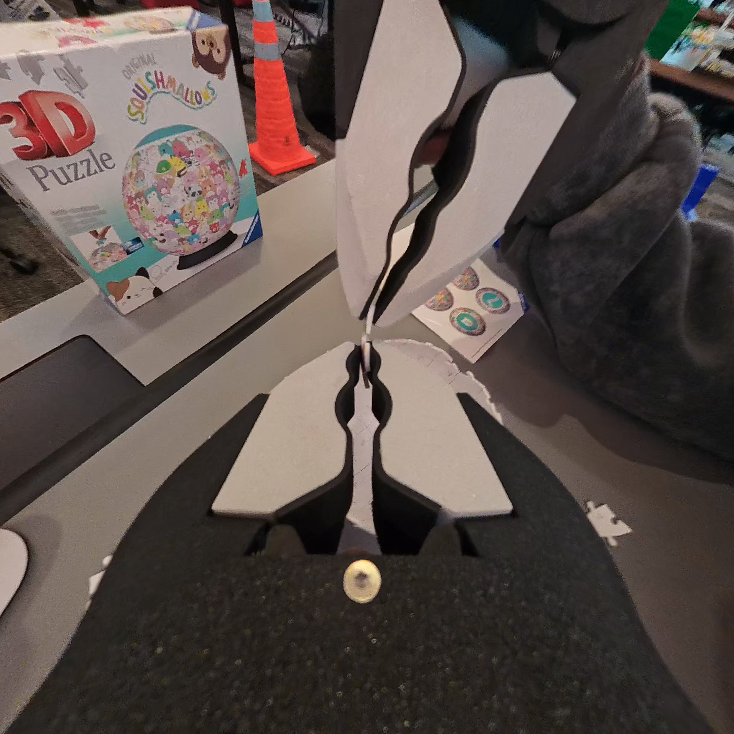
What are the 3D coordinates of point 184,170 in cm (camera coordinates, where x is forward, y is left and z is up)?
(28.5, 16.8, 18.1)

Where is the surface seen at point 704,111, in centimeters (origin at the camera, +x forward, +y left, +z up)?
(114.7, -125.7, 95.3)

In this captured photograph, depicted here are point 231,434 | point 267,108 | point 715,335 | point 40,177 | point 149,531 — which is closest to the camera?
point 149,531

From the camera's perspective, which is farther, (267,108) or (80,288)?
(267,108)

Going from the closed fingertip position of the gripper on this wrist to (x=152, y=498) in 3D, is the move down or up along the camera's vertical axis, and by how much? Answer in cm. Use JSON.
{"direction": "down", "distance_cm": 3.8}

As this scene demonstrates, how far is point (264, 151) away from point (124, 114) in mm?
1772

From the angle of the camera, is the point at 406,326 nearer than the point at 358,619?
No

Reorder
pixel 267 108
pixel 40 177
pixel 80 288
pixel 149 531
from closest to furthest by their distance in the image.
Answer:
pixel 149 531
pixel 40 177
pixel 80 288
pixel 267 108

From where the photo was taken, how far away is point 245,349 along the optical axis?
0.314 metres

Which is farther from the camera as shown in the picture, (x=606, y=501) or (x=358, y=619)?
(x=606, y=501)

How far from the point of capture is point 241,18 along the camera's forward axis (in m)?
2.999

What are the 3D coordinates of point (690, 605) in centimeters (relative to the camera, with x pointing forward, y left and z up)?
(24.3, -25.5, -18.8)

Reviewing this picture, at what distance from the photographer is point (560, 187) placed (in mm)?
207

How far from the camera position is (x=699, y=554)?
0.867 ft

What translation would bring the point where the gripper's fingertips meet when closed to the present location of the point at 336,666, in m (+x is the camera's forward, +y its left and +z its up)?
(-0.102, 0.003, -0.049)

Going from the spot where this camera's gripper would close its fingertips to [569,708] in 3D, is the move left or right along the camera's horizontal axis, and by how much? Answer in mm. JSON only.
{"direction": "right", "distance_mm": 26}

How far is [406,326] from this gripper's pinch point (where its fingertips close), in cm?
22.3

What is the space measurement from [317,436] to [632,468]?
35.6cm

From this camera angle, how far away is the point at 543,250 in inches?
9.48

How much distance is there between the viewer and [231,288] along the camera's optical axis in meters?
0.355

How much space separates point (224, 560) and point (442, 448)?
5.1 centimetres

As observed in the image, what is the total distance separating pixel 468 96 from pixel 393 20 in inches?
1.66

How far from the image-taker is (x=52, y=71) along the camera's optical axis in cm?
18.9

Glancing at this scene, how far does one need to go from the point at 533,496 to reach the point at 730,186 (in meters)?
3.742

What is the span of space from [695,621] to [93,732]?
38.1cm

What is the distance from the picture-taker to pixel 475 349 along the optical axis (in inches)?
13.81

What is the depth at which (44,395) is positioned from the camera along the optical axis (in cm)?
26.5
